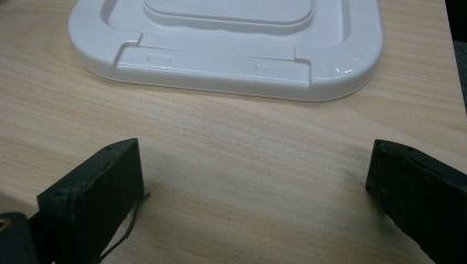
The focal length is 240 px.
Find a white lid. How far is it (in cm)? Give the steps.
Location: (277, 48)
Edge pixels: (77, 50), (381, 50)
Span in the image = 381 - 77 = 304 px
Physical span ≈ 14.9 cm
Distance from the camera = focal length * physical span / span in the image = 240 * 14.9 / 304 = 11.8 cm
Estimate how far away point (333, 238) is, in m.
0.09
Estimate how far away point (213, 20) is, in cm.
12.9
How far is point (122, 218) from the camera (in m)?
0.07
